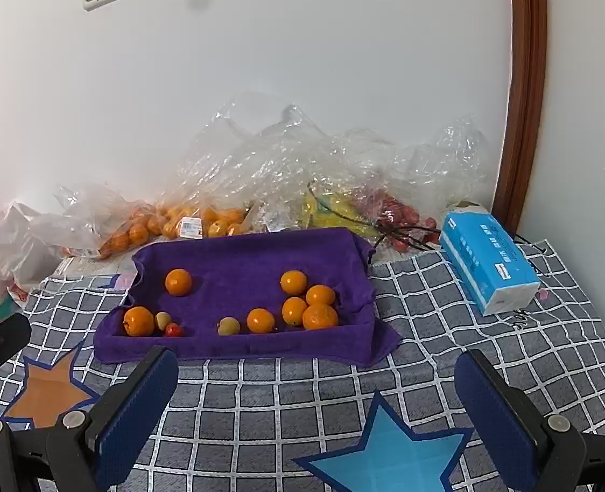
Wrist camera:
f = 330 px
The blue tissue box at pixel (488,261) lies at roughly 38.1 cm from the camera.
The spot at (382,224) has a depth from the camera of 52.8 cm.
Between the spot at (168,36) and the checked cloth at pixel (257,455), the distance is 63.5 cm.
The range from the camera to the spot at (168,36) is 46.9 cm.
